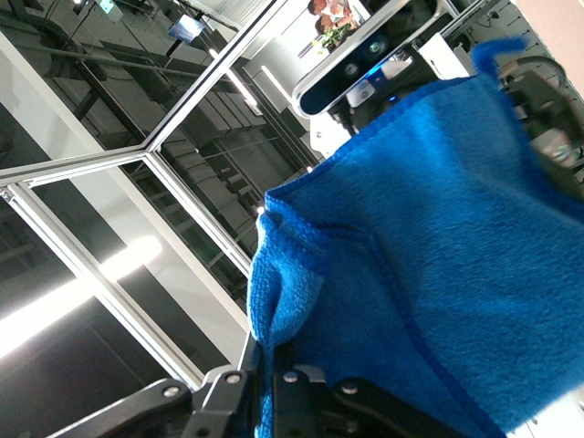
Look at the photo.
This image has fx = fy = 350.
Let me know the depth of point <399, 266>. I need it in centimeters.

15.8 centimetres.

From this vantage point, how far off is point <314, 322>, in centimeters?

15.1 centimetres.

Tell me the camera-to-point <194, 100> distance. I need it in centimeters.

110.7 centimetres.

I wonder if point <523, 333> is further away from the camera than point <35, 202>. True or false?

False.

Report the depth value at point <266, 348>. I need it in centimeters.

14.0 centimetres.

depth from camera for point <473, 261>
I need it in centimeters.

15.0 centimetres.

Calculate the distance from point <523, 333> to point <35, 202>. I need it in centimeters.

92.3 centimetres.

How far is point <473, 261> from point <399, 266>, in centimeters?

3.1 centimetres.

